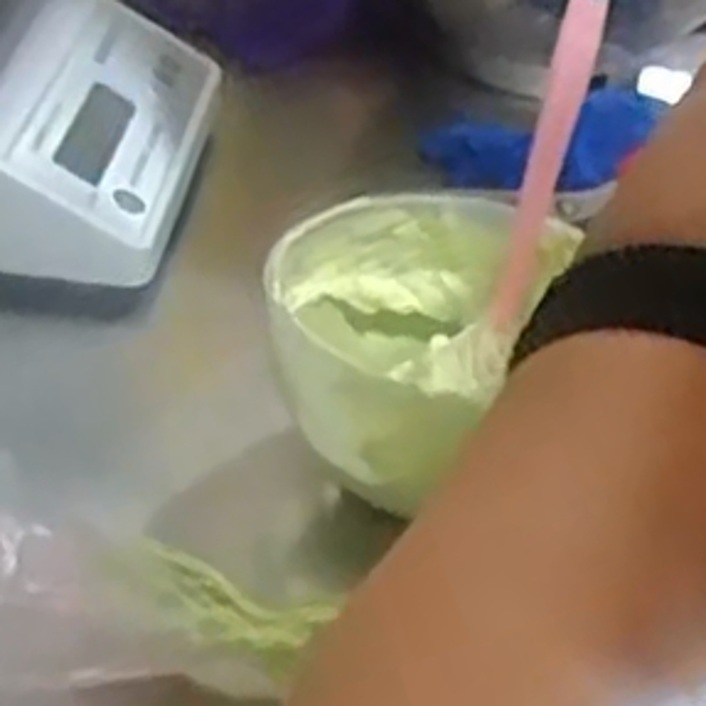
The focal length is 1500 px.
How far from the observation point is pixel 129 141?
65.6 cm

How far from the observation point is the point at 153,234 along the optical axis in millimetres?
618

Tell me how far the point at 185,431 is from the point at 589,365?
0.308 m

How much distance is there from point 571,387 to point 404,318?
11.21 inches

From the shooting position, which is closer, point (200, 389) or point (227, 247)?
point (200, 389)

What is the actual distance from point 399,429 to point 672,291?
0.635 feet

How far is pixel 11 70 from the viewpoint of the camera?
0.639 m

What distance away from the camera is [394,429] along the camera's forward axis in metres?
0.457

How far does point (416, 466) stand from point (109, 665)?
0.384 feet

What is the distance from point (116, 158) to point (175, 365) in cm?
11.3

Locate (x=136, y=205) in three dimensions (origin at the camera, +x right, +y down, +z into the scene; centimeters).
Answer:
(-9.1, -6.2, 62.5)

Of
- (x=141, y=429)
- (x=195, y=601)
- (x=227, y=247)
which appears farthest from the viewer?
(x=227, y=247)

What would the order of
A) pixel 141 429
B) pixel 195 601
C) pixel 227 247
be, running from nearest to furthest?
pixel 195 601
pixel 141 429
pixel 227 247

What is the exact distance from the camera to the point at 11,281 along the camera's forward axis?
602 mm

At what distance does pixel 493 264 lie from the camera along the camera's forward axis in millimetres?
558

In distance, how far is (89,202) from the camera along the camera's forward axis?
0.604 metres

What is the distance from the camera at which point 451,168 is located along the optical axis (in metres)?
0.712

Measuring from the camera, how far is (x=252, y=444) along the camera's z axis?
54.3 centimetres

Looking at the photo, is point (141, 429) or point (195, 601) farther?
point (141, 429)

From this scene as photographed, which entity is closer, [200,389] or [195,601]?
[195,601]

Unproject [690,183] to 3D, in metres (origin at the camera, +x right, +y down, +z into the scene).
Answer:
(0.062, -0.031, 0.283)

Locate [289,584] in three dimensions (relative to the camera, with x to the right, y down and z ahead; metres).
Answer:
(-0.022, 0.079, 0.519)

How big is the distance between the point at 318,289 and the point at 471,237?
61 mm
